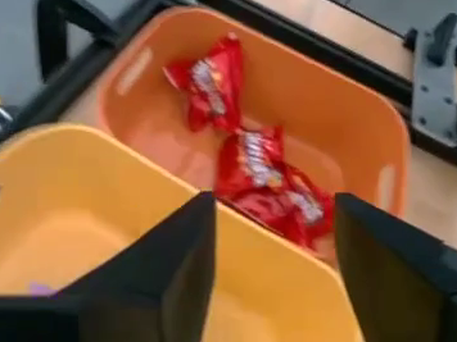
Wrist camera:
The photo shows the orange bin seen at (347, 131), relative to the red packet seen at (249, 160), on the right.
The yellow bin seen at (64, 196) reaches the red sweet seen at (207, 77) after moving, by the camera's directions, 0.082 metres to the right, 0.083 metres up and 0.069 metres forward.
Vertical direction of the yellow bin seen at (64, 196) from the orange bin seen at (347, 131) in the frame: down
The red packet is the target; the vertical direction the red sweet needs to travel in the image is down.
